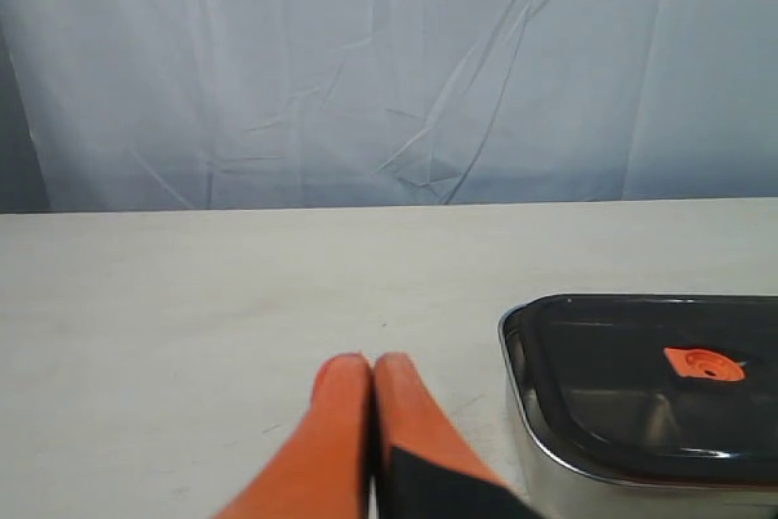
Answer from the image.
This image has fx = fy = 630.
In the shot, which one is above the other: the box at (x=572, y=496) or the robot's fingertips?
The robot's fingertips appear above the box at (x=572, y=496) in the shot.

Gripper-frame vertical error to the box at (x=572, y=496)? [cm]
Go 15.4 cm down.

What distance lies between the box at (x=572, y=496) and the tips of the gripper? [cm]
It measures 23.2 cm.

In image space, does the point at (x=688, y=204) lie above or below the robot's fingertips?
In the camera image, the point at (x=688, y=204) is above the robot's fingertips.

